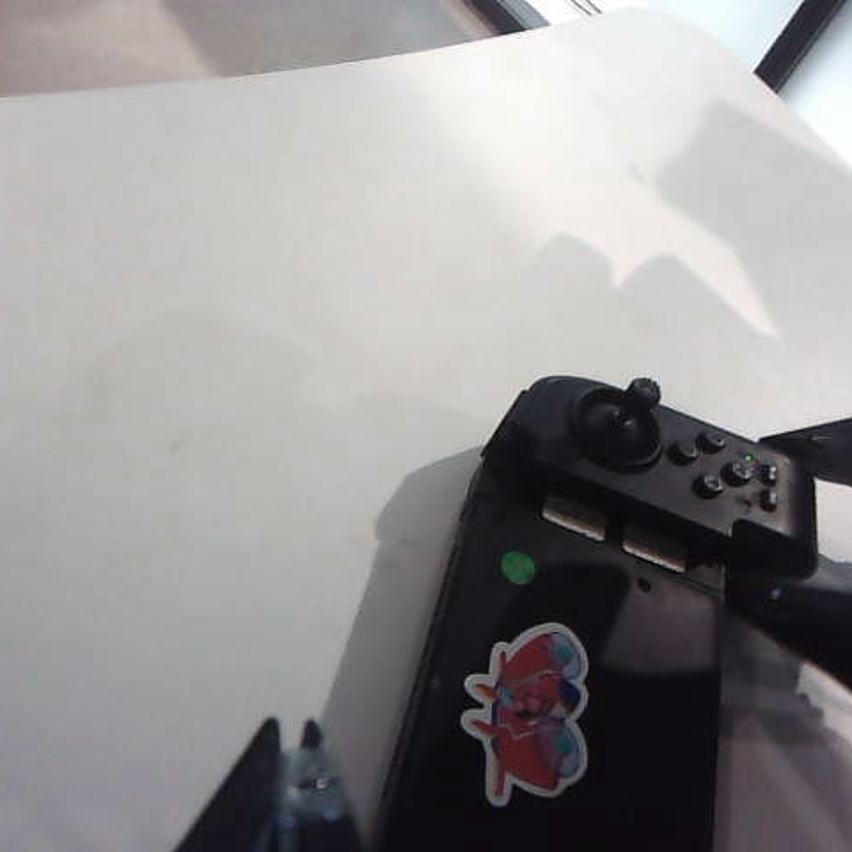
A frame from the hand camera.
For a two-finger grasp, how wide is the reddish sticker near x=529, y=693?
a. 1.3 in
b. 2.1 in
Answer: a. 1.3 in
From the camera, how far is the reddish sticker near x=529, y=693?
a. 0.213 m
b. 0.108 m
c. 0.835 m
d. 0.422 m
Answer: a. 0.213 m
